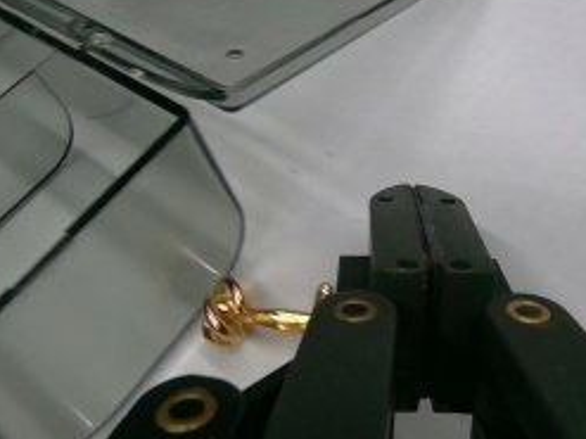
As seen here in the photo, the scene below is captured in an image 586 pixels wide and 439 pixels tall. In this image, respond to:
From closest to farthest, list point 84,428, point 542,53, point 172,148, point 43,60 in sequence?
point 172,148
point 84,428
point 542,53
point 43,60

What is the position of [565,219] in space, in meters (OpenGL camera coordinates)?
(0.060, 0.000, -0.107)

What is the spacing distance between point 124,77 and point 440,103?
77 millimetres

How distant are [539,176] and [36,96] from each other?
0.14 metres

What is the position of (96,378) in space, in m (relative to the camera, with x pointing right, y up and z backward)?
(-0.038, -0.031, -0.107)

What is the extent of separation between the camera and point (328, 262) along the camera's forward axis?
115 millimetres

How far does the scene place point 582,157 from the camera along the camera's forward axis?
0.370 feet

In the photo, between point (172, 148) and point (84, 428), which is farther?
point (84, 428)

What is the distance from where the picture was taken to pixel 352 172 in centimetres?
12.5

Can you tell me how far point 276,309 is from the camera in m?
0.11

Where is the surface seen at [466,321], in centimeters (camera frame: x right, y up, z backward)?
(2.5, -1.5, -7.1)

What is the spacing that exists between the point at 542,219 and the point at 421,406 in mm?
49

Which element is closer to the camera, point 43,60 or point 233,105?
point 233,105

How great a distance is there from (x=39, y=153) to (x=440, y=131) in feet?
0.35

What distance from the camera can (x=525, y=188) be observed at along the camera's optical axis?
112 millimetres

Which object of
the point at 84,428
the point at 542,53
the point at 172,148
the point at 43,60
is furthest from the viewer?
the point at 43,60

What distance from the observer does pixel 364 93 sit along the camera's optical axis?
13.6cm

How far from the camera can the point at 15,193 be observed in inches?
5.61

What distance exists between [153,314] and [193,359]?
0.041 ft

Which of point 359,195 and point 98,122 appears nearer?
point 359,195

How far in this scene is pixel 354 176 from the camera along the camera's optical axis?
0.406 feet

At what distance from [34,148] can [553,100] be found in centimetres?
13.7

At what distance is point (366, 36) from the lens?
14.6cm
